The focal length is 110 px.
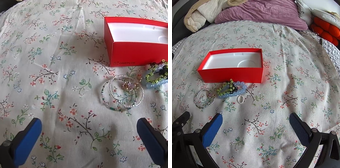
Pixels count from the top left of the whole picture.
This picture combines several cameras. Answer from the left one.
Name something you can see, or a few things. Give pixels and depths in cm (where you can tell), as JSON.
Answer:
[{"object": "small sparkly charm", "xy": [128, 86], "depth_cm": 18.8}, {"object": "thin beaded bangles", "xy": [122, 93]}, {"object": "floral bedspread", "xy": [49, 67], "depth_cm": 22.0}, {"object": "open red box", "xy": [145, 42], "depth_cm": 15.3}]

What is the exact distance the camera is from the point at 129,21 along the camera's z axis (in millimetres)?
207

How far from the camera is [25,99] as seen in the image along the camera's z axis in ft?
0.62

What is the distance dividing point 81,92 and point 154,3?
1.531 feet

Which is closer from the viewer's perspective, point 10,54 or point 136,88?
point 136,88

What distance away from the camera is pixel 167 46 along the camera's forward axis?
15.1 centimetres

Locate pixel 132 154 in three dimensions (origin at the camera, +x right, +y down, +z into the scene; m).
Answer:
(0.068, 0.098, 0.125)

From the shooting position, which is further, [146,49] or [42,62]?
[42,62]

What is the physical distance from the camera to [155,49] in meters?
0.16

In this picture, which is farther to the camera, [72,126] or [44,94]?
[44,94]

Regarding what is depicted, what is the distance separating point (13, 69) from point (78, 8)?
0.934 ft

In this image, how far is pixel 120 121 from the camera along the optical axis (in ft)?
0.50

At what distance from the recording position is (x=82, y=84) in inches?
7.74

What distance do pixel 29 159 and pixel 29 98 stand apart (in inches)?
4.28

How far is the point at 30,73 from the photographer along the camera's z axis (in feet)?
0.71

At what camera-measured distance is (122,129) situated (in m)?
0.15

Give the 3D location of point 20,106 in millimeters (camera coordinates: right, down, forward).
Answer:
(-117, 41, 180)

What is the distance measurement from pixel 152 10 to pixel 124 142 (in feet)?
1.43
